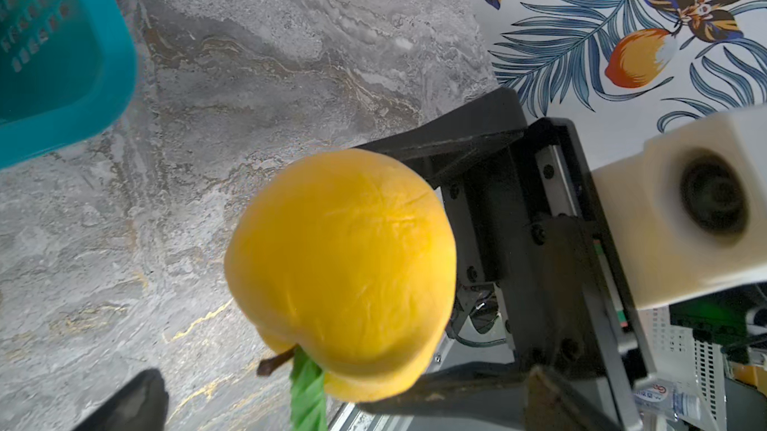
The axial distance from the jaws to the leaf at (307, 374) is 1.1 centimeters.
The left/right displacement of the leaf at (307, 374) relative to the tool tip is 1.2 centimeters left.
